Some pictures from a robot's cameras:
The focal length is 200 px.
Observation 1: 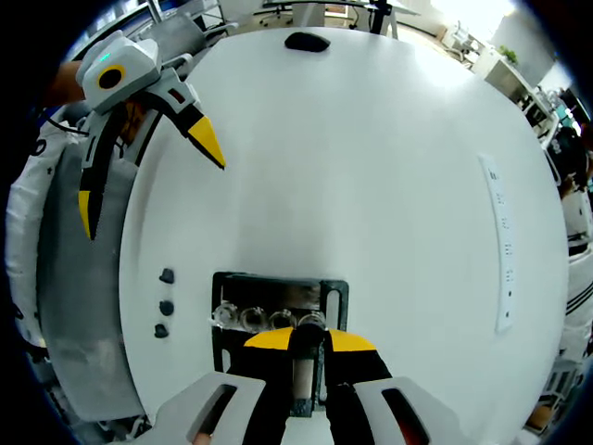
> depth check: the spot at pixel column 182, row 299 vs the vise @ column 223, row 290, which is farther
spot at pixel column 182, row 299
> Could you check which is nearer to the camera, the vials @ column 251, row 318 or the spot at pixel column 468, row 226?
vials @ column 251, row 318
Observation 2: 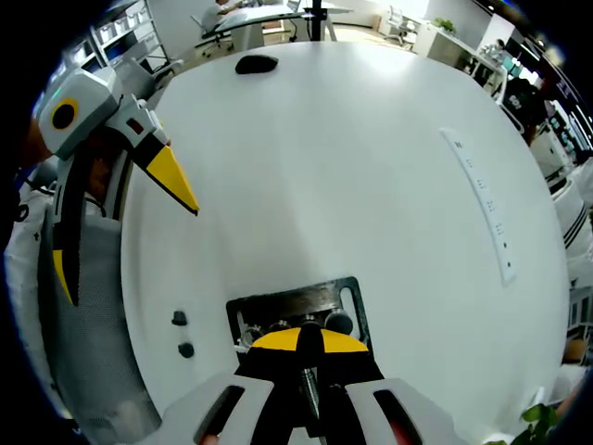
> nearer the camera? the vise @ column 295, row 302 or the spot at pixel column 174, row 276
vise @ column 295, row 302
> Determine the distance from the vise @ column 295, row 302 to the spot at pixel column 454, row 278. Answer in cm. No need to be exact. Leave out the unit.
20
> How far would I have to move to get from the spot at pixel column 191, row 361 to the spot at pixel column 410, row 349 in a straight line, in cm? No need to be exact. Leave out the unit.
26
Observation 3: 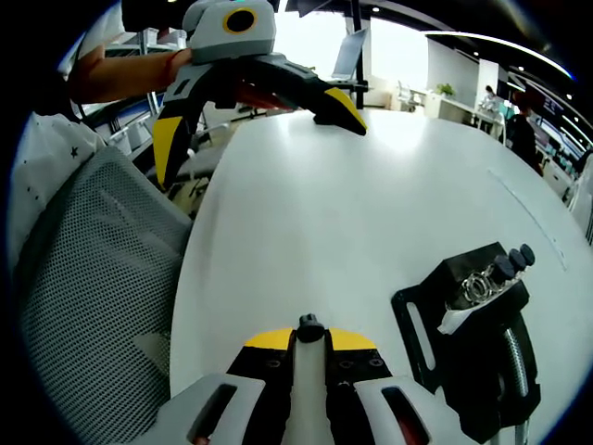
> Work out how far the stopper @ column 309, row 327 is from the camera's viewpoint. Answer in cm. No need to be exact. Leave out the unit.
12
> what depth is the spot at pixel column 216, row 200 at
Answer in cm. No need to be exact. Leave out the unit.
24
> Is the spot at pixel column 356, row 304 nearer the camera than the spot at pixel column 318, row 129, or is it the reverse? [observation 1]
spot at pixel column 356, row 304
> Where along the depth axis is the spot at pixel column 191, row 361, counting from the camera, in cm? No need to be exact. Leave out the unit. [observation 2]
17
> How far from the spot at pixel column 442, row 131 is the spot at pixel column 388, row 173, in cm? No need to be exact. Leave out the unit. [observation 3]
45
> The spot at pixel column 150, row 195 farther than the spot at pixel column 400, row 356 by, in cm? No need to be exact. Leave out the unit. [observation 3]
6
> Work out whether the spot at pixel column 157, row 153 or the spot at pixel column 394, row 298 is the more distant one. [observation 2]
spot at pixel column 394, row 298
